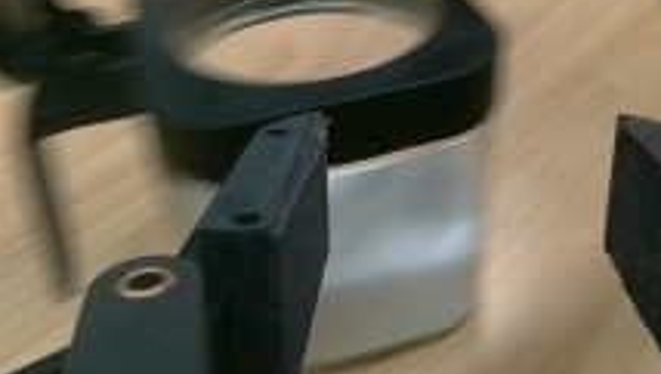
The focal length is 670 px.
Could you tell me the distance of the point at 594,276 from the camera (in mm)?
185

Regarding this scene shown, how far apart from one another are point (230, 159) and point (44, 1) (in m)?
0.044

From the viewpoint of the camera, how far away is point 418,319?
167 mm

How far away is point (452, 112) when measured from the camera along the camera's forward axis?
0.125 m

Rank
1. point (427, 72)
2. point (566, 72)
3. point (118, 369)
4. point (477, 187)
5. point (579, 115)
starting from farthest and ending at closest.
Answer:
point (566, 72), point (579, 115), point (477, 187), point (427, 72), point (118, 369)

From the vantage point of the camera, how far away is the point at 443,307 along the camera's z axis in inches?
6.57

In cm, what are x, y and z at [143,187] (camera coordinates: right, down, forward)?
(-6.2, -0.1, 23.3)

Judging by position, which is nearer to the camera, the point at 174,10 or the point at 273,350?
the point at 273,350

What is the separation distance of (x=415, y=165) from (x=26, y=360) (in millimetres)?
119

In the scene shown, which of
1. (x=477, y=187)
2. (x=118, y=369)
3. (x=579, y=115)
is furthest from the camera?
(x=579, y=115)

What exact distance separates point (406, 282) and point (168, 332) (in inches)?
3.92

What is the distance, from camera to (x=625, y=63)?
262mm

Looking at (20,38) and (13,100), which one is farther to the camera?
(13,100)

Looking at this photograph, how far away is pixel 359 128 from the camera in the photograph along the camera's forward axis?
0.123 metres

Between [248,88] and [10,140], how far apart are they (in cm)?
17.1

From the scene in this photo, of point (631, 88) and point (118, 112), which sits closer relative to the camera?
point (118, 112)

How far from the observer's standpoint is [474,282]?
16.9cm

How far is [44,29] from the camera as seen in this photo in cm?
12.7

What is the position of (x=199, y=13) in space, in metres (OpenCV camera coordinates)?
(-0.030, -0.040, 0.155)

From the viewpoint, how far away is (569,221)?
202 millimetres

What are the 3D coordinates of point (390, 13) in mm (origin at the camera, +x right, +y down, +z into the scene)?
(15, -43, 163)

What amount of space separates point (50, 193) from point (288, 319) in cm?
9.3

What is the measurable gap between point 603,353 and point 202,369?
5.40 inches
